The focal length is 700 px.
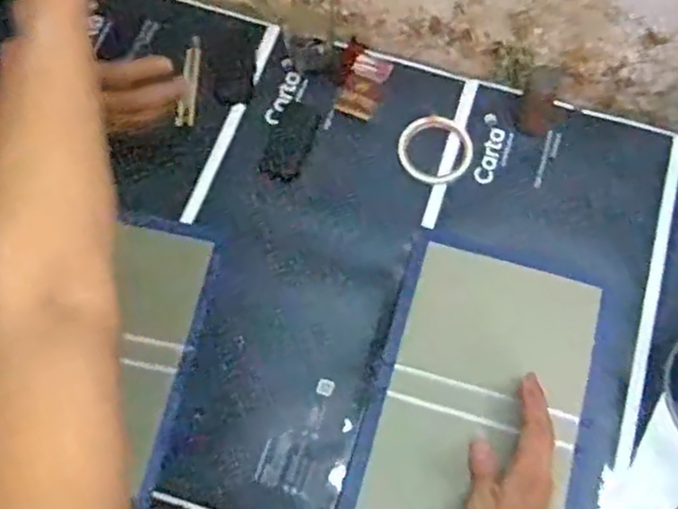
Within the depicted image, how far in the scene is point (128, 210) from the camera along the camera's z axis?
2.926ft

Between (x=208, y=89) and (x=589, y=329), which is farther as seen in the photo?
(x=208, y=89)

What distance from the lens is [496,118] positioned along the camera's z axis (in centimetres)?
93.1

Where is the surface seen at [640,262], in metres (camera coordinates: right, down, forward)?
(0.395, 0.010, 0.882)

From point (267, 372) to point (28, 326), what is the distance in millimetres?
501

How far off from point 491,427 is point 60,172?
1.377 ft

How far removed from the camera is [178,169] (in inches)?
36.41

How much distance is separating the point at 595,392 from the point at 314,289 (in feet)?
1.208

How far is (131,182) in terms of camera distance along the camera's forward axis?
35.51 inches

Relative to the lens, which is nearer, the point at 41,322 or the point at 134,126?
the point at 41,322

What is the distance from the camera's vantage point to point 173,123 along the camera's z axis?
94.2cm

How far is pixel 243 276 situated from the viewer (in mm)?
884

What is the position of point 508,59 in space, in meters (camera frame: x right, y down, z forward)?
(0.230, -0.263, 0.912)

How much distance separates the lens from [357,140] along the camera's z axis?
3.040 ft

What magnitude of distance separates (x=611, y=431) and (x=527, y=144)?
0.380m

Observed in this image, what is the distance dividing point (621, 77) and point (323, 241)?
1.442ft

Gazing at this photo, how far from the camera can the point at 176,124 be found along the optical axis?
0.942m

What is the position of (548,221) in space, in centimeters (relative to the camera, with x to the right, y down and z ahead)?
(27.7, -4.5, 90.0)

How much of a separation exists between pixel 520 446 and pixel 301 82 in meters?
0.566

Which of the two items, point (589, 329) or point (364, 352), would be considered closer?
point (589, 329)

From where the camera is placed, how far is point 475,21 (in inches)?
34.19

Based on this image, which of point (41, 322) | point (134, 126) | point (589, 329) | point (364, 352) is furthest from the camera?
point (134, 126)

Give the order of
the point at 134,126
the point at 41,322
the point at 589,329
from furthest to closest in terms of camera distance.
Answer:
the point at 134,126, the point at 589,329, the point at 41,322
